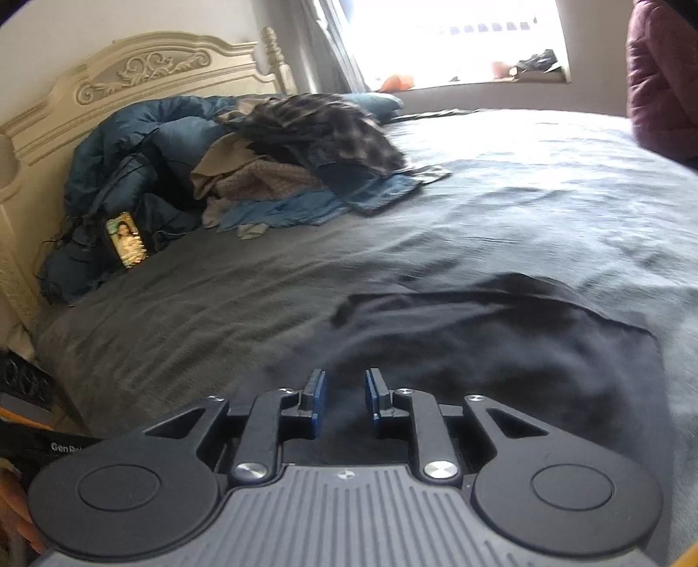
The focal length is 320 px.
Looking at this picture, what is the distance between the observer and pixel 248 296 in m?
0.393

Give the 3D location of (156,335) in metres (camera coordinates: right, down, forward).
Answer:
(-0.251, 0.050, 0.378)

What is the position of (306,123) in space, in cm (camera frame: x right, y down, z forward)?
(-8.2, -37.2, 61.8)

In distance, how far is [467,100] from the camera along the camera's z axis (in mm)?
1755

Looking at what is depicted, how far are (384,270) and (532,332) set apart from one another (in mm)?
195

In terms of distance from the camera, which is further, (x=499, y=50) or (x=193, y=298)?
(x=499, y=50)

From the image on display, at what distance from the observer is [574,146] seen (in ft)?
1.903

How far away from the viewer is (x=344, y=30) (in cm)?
168.8

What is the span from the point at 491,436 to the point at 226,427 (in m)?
0.066

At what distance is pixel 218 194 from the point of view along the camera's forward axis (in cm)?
72.6

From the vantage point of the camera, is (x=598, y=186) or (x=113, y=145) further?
(x=113, y=145)

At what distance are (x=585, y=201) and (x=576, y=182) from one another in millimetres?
84

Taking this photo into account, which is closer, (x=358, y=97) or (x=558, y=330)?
(x=558, y=330)

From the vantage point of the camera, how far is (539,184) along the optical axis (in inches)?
17.70

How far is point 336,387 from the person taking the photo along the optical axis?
0.215m

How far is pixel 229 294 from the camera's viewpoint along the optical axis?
41.3 centimetres

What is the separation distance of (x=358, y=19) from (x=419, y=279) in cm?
268.5

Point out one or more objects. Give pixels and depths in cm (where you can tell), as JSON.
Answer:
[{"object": "headboard", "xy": [130, 73], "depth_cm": 87.8}, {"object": "window", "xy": [458, 39]}, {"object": "bed cover", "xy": [217, 305], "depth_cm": 39.5}, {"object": "lit phone", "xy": [125, 239], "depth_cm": 66.6}, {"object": "blue quilt", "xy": [130, 144], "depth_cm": 74.8}]
